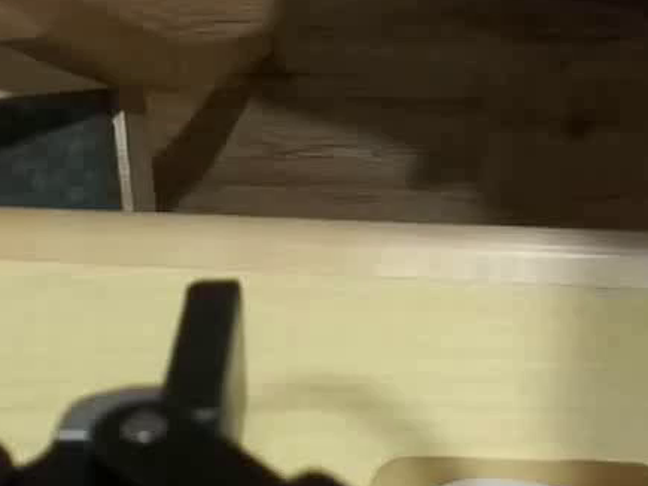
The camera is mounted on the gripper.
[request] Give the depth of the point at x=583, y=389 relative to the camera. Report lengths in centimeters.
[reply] 55.0 centimetres.
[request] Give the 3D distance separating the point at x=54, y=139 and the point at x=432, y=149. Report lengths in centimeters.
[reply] 51.3 centimetres.
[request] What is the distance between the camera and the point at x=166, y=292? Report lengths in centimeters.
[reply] 58.7 centimetres.
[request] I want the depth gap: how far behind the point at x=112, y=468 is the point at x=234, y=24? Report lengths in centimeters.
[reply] 114.6 centimetres.
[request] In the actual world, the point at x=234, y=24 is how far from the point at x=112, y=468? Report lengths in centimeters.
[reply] 118.2 centimetres.
